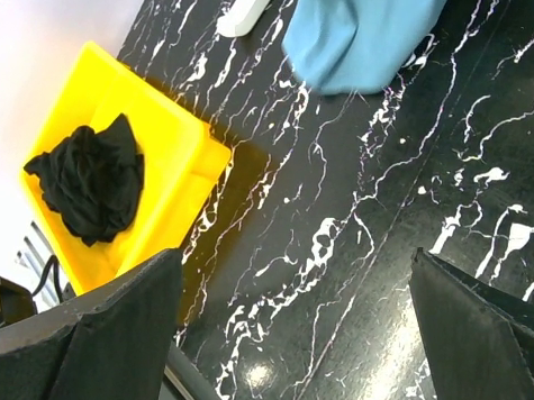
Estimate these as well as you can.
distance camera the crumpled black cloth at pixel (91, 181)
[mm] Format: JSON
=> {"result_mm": 572}
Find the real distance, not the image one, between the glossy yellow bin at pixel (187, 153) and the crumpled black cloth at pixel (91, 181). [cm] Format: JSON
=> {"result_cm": 20.4}
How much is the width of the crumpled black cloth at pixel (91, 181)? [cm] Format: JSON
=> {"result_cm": 14.8}
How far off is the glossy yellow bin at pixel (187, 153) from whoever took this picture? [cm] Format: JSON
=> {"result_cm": 44.3}
